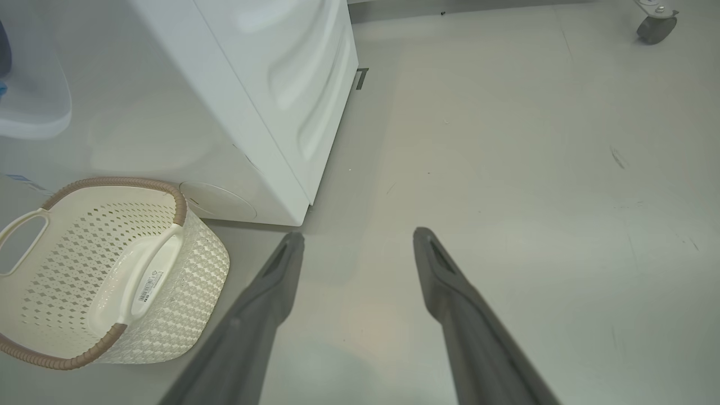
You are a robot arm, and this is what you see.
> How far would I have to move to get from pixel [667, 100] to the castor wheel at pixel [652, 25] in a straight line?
That's roughly 8.3 in.
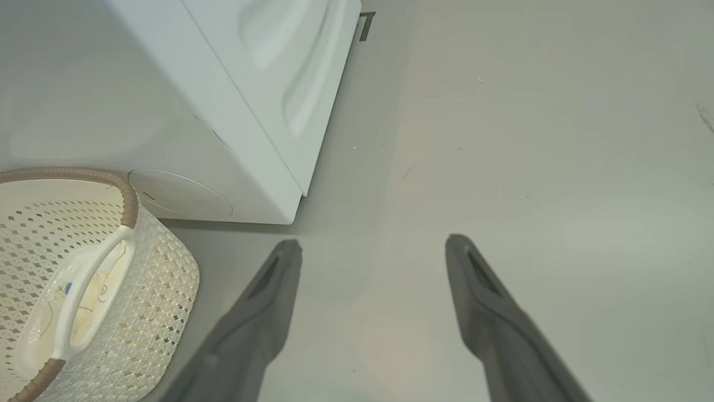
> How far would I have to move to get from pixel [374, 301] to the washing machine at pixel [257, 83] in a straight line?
That's roughly 9.6 in.
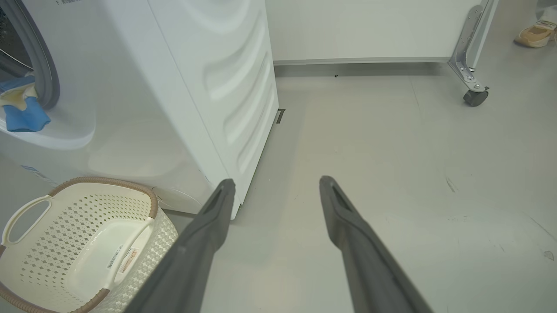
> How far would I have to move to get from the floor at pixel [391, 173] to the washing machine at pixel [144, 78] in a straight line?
That's roughly 21.5 in.
